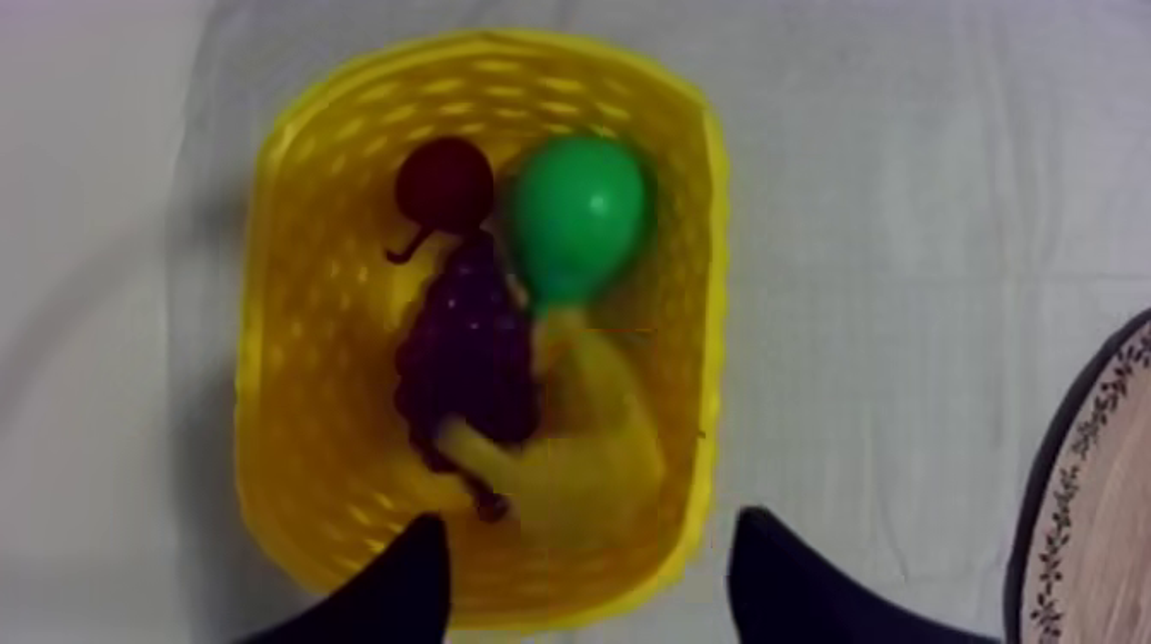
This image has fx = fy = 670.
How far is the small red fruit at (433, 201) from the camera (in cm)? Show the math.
Real size ~ 4.3 cm
Opposite edges: (412, 153), (449, 234)
Size in the image = sqrt((449 - 412)**2 + (234 - 153)**2) = 89 px
Depth = focal length * real size / size in the image = 670 * 4.3 / 89 = 32.4 cm
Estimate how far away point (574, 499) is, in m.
0.288
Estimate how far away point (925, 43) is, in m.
0.329
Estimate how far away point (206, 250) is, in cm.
35.9
